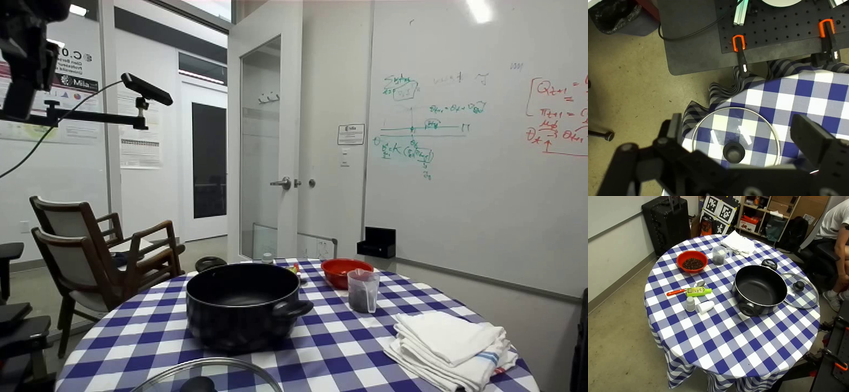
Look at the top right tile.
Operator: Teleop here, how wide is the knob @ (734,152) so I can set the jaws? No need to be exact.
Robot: Around 6 centimetres, I'd say.
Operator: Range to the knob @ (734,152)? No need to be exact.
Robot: 53 centimetres from the camera.
